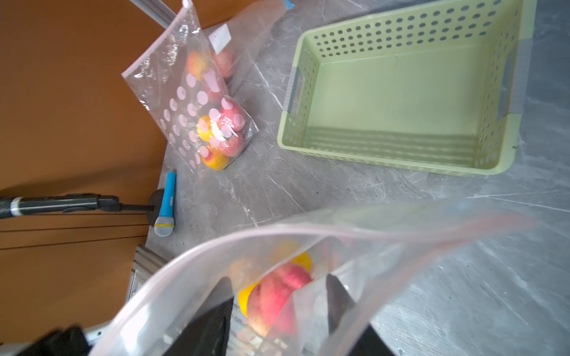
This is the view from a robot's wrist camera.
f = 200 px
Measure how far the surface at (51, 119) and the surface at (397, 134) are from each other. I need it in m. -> 0.78 m
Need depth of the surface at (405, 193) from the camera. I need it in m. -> 0.32 m
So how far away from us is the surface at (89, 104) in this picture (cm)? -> 54 cm
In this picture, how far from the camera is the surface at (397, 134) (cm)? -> 34 cm
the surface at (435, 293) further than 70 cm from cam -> No
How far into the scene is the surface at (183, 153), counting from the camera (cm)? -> 52 cm
